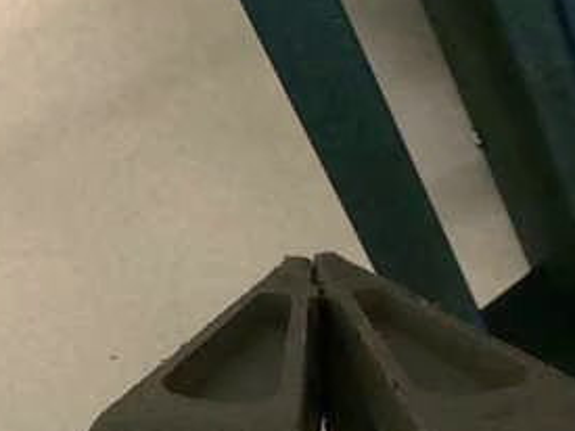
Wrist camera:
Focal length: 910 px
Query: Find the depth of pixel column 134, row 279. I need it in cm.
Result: 27.0 centimeters
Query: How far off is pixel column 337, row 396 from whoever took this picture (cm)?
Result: 12.6 centimeters
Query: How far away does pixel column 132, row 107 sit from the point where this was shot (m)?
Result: 0.243 meters
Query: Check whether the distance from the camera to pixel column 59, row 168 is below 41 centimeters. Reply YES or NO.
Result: YES
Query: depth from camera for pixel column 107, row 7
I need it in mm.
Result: 229 millimeters
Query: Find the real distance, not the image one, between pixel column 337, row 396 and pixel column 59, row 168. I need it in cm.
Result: 14.6 centimeters
